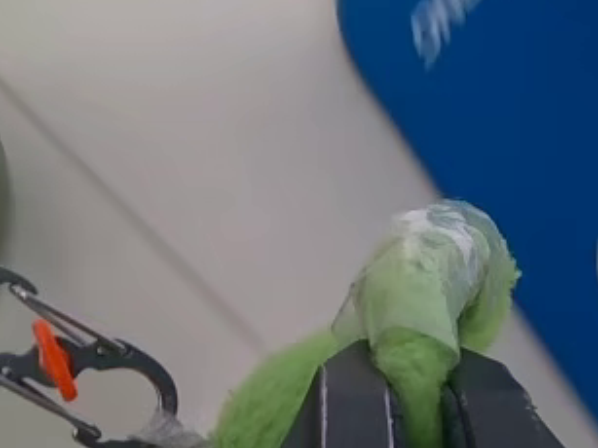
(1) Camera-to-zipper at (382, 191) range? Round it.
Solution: I'd need a view that shows the zipper, and this one doesn't.
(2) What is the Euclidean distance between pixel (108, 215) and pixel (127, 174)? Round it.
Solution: Straight line: 1 in.
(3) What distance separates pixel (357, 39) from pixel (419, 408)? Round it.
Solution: approx 13 in
